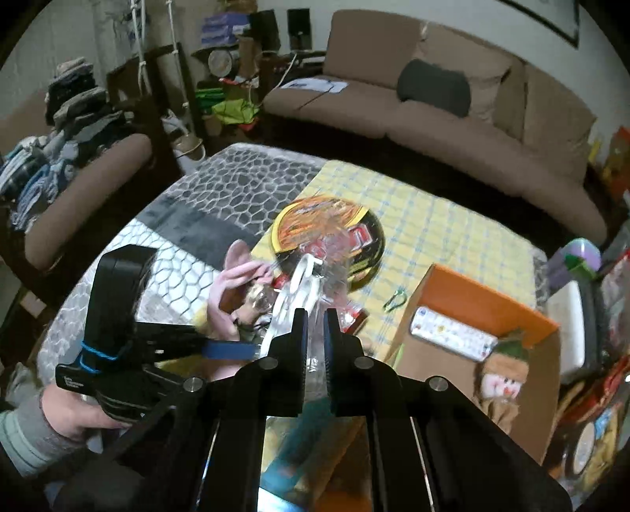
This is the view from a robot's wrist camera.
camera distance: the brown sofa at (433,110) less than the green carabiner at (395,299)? No.
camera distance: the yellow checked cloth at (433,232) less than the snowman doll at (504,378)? No.
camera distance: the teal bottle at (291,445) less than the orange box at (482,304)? Yes.
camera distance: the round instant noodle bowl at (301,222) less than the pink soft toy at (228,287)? No.
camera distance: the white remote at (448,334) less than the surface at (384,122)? Yes.
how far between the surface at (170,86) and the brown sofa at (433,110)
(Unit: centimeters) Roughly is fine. 156cm.
